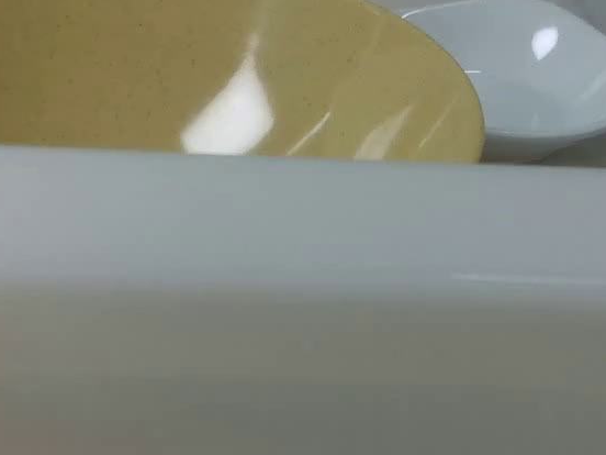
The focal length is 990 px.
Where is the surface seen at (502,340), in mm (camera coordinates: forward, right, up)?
(133, 27, -15)

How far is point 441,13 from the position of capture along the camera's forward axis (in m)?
0.472

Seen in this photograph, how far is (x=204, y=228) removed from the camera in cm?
13.4

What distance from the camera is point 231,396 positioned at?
0.146 meters

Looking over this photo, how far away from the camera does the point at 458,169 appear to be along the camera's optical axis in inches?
5.76

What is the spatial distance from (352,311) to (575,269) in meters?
0.030

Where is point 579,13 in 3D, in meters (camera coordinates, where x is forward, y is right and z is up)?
(0.557, 0.152, 0.117)

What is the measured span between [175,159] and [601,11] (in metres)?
0.435

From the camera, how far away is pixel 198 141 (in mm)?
359

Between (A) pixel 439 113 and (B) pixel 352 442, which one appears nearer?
(B) pixel 352 442

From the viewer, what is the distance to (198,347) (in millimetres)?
137

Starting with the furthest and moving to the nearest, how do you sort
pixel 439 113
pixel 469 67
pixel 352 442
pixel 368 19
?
pixel 469 67
pixel 368 19
pixel 439 113
pixel 352 442

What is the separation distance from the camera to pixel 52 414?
15.1cm

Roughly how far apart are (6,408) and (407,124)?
18.0 centimetres

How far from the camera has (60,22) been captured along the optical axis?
0.363 meters

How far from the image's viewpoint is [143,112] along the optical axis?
0.362 metres

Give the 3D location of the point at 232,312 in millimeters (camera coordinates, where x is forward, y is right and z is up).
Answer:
(130, -9, -11)

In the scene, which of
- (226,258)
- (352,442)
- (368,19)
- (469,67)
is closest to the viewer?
(226,258)

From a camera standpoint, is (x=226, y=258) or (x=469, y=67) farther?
(x=469, y=67)

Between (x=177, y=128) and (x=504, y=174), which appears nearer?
(x=504, y=174)

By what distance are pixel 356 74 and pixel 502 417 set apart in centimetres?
20.3

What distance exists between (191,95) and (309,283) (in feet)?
0.801
